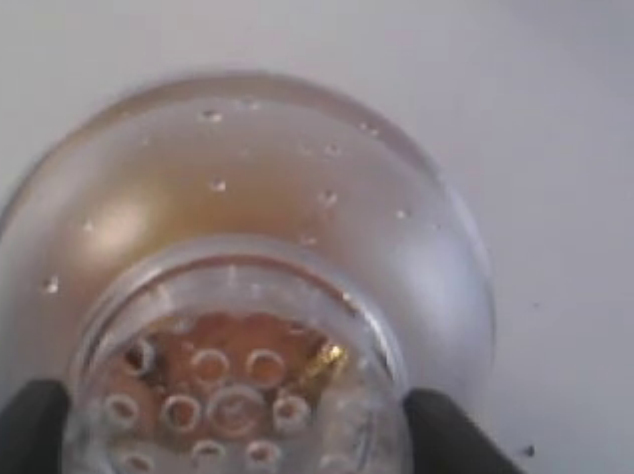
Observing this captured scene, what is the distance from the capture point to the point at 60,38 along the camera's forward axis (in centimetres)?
31.2

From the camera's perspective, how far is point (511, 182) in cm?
33.4

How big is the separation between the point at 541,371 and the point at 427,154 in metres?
0.080

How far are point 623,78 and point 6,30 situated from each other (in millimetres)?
205

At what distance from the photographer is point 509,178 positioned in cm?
33.4

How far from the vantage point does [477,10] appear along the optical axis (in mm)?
335

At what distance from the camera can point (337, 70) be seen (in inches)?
12.84

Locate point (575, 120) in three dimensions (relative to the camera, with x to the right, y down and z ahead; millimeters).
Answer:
(85, -39, 339)

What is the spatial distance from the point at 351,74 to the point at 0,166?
118mm

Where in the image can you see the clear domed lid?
(226, 232)

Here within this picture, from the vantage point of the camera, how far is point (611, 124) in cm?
34.1

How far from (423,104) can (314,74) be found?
0.038 meters

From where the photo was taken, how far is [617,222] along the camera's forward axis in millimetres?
339

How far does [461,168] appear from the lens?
0.332m

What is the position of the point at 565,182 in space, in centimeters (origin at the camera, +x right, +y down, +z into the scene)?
(8.2, -1.8, 33.7)
